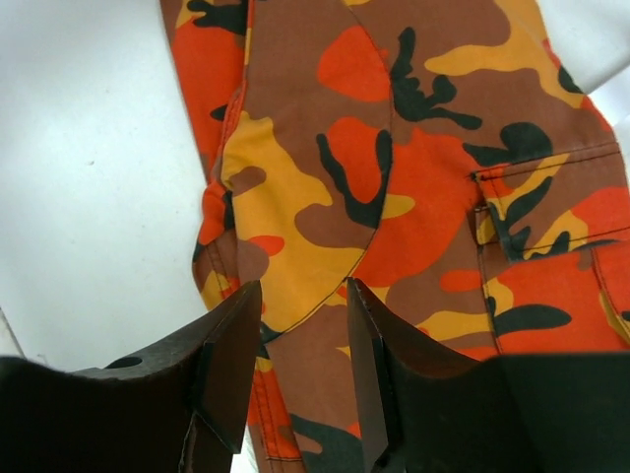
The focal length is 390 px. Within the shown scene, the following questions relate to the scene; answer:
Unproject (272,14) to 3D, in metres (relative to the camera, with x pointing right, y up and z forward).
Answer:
(-0.032, 0.161, 0.276)

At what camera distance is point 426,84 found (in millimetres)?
259

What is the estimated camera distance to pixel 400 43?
0.876 ft

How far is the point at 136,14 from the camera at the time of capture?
1.104 feet

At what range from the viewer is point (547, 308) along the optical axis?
246 millimetres

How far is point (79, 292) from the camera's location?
0.292m

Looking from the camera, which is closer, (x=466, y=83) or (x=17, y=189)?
(x=466, y=83)

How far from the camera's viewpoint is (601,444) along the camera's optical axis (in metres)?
0.029

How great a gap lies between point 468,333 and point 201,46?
0.964ft

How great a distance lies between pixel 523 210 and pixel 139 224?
27.1 centimetres

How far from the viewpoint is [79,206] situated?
304 millimetres

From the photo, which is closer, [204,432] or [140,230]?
[204,432]

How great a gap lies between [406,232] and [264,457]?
0.562ft

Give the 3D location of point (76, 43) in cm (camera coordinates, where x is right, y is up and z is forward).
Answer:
(-20.8, 16.9, 33.3)

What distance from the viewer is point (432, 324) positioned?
255 millimetres

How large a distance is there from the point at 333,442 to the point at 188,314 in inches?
5.25
